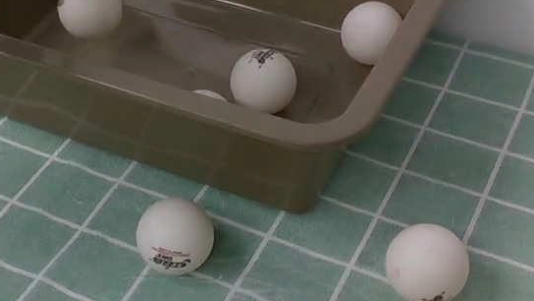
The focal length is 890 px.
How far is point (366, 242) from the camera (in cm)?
48.2
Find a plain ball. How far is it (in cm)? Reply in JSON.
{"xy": [426, 256], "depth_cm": 42.9}
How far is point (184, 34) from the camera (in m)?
0.62
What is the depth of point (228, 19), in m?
0.63
